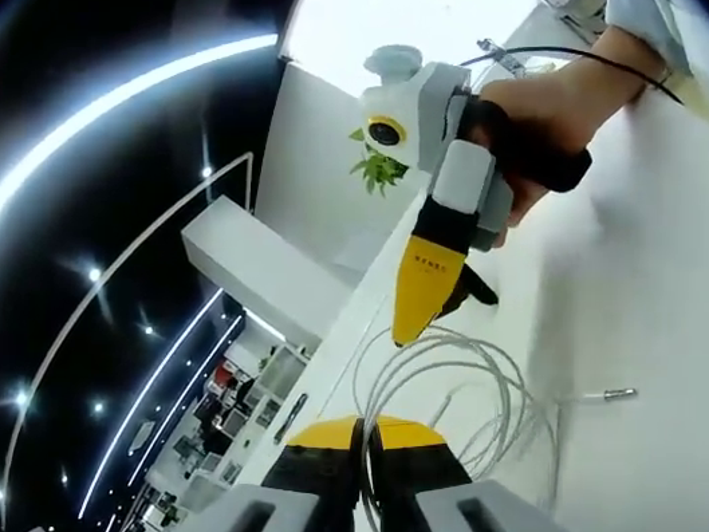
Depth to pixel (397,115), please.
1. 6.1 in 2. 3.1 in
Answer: 1
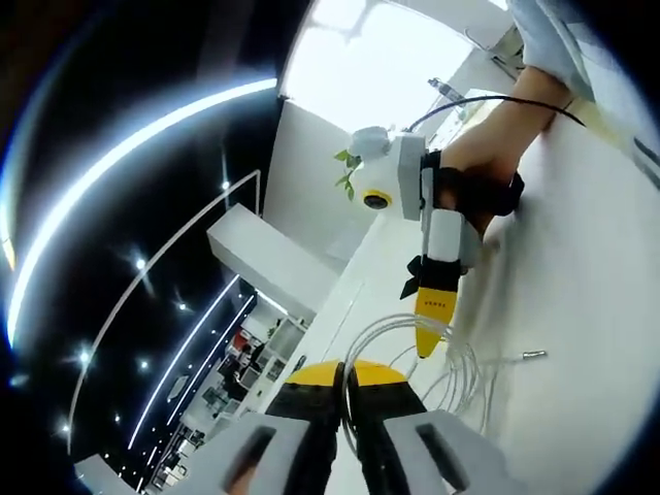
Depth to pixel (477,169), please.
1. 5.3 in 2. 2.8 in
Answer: 1
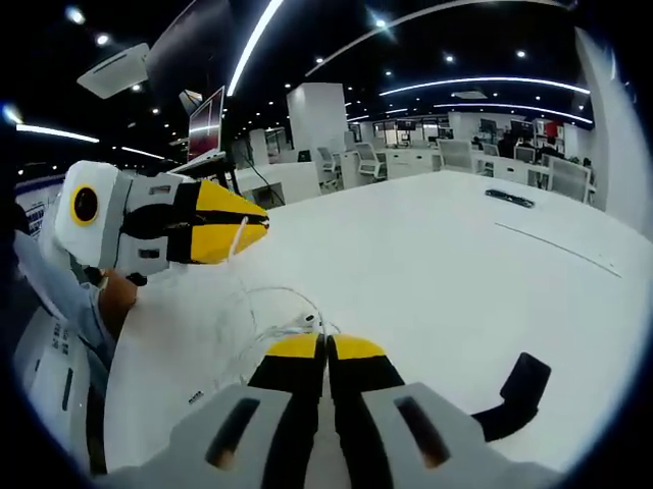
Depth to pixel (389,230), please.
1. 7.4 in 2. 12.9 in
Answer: 2
